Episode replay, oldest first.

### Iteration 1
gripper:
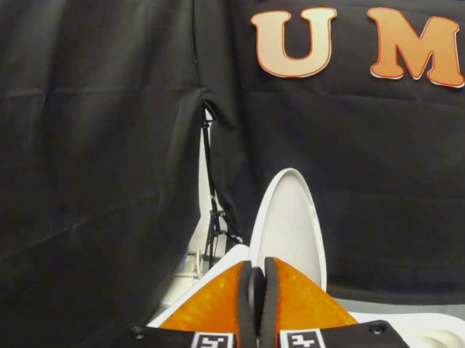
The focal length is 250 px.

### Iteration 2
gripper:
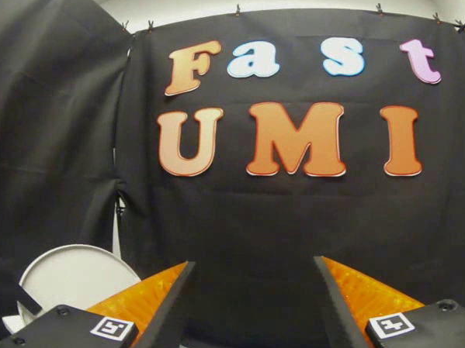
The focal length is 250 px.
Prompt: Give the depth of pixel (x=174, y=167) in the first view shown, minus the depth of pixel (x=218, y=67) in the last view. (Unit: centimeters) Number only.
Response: -15.5

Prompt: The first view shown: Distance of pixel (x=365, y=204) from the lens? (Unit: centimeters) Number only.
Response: 93.5

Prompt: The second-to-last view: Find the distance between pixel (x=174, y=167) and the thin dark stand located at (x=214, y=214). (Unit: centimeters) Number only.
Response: 43.8

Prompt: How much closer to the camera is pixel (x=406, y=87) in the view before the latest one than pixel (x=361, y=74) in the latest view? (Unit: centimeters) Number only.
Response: 20.3

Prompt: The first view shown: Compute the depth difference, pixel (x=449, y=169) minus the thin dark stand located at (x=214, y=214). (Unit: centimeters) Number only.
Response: -60.9

